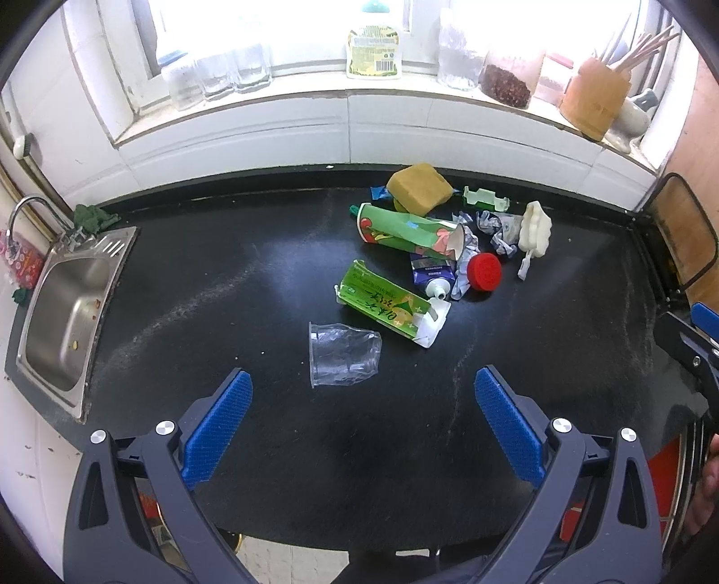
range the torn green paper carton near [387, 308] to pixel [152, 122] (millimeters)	500
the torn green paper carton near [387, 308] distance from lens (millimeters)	312
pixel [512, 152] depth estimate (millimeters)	350
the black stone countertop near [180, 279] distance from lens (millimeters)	354
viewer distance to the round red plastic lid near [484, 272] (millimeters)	323
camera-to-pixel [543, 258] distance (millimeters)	369
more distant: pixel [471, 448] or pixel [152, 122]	pixel [152, 122]
